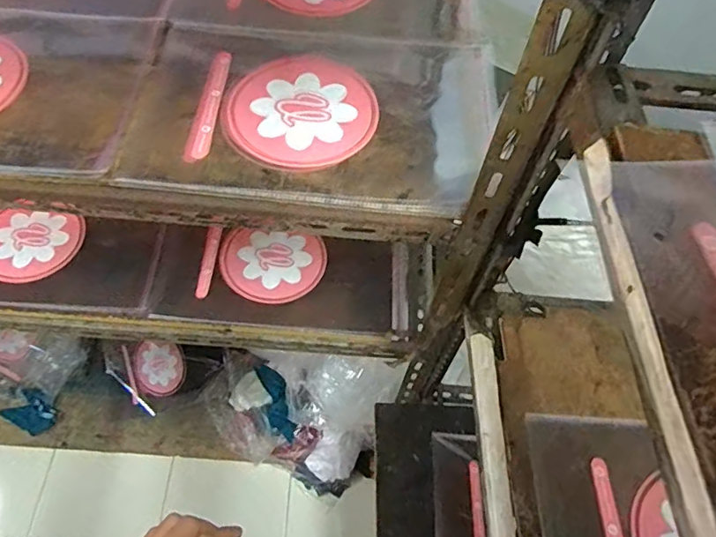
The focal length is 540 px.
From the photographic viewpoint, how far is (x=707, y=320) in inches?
10.83

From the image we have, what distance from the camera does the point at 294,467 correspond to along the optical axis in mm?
1378

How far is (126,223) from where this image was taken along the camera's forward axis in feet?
3.63

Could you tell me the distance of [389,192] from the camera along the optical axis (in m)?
0.55

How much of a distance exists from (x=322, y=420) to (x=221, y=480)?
1.513 ft

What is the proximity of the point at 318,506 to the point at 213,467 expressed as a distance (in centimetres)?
29.2

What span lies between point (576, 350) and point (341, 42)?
475 mm

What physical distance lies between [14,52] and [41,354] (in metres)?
1.06

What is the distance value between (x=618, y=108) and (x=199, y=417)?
4.321 ft

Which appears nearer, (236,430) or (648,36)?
(648,36)

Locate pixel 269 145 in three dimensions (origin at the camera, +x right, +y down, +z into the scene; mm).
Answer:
(-95, -132, 570)

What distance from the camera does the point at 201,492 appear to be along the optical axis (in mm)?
1376

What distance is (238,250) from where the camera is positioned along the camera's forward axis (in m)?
0.87

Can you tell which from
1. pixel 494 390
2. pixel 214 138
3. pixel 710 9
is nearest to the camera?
pixel 214 138

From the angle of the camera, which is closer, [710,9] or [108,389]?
[710,9]

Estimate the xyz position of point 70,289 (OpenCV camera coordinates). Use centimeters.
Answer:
(-61.2, 4.5, 111.8)

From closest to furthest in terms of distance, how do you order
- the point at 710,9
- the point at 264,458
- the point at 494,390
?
the point at 494,390, the point at 710,9, the point at 264,458

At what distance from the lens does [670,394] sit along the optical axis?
0.26 meters

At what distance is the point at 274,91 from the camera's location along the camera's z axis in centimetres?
60.7

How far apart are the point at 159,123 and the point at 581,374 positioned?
555 millimetres

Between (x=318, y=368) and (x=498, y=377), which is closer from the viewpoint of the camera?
(x=498, y=377)

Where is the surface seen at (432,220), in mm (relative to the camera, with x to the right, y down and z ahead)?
(73, -47, 540)

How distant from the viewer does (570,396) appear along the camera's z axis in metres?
0.62
